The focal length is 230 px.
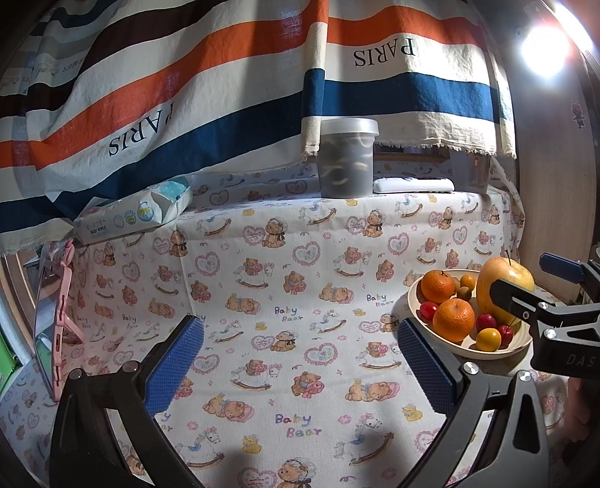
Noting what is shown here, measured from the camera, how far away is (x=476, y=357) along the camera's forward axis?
154 mm

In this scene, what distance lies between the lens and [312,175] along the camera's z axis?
41.6 centimetres

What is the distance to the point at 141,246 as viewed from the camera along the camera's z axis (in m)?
0.27

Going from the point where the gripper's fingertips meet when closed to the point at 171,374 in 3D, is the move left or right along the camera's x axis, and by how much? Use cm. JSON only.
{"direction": "left", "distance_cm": 4.7}

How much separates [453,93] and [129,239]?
1.735 ft

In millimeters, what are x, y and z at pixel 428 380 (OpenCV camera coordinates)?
(49, 49, 66)

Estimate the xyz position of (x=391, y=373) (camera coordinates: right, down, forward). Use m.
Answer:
(0.091, 0.120, 0.189)

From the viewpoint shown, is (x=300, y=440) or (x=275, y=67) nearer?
(x=300, y=440)

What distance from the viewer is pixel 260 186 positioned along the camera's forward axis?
0.38m

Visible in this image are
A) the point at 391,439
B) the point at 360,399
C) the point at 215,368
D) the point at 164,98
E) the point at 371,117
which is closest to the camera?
the point at 391,439

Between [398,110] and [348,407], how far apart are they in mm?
387

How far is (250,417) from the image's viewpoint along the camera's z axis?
15.9cm

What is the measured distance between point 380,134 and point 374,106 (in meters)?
0.05

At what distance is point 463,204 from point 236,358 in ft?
1.31

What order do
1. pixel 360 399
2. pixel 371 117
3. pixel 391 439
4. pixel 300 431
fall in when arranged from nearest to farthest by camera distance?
pixel 391 439
pixel 300 431
pixel 360 399
pixel 371 117

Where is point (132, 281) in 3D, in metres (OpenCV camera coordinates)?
(-0.254, 0.047, 0.284)

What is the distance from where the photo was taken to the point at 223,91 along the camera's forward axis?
0.804ft

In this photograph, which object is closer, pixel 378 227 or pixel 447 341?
pixel 447 341

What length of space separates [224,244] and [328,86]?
0.977 ft

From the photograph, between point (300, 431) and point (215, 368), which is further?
point (215, 368)

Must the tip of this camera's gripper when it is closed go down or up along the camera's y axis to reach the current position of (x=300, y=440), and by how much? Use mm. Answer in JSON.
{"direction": "down", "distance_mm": 114}

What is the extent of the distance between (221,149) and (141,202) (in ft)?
0.43

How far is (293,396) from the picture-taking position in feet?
0.59

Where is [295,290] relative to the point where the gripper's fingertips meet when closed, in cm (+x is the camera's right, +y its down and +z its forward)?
(-0.4, 2.0, 18.3)

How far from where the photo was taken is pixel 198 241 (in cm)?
28.2

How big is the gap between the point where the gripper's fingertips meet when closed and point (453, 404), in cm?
9.7

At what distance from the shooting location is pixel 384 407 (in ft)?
0.51
